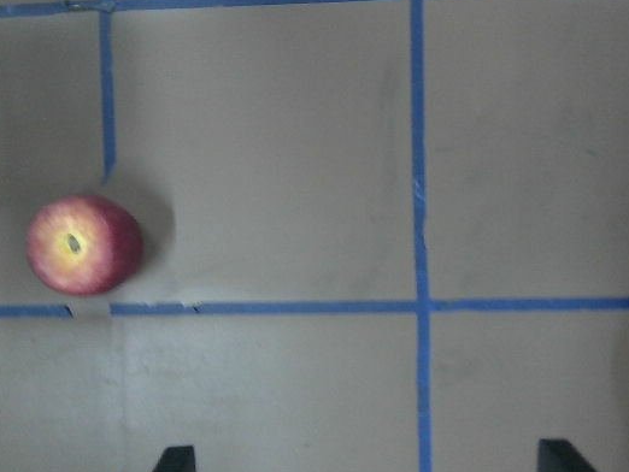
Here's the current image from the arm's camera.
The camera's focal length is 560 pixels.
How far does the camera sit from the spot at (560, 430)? 0.430 metres
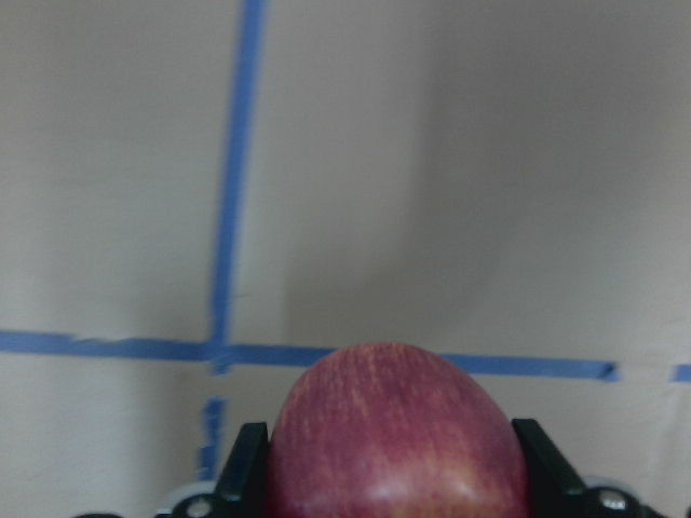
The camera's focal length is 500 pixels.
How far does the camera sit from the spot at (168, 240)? 0.224 metres
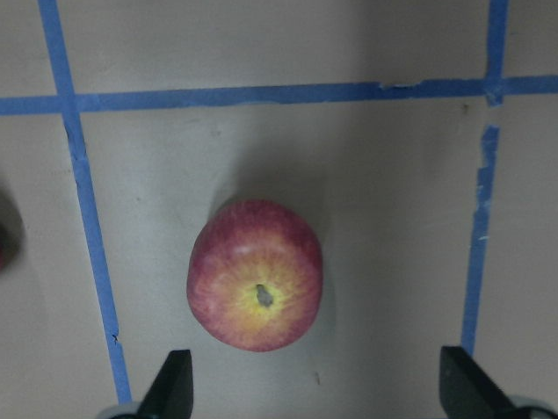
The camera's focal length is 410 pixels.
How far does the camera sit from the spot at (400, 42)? 0.218 metres
